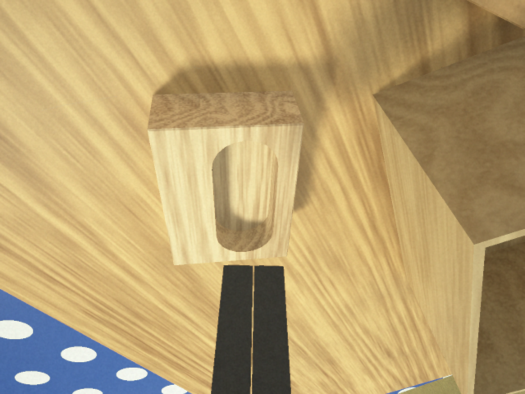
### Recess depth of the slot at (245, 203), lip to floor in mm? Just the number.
12

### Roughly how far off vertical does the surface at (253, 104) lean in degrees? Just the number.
0

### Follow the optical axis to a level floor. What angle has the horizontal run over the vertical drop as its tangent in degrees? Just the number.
44

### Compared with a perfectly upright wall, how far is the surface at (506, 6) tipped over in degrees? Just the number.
90

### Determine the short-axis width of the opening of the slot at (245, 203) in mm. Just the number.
23

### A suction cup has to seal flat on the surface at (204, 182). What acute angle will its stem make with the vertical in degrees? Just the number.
0

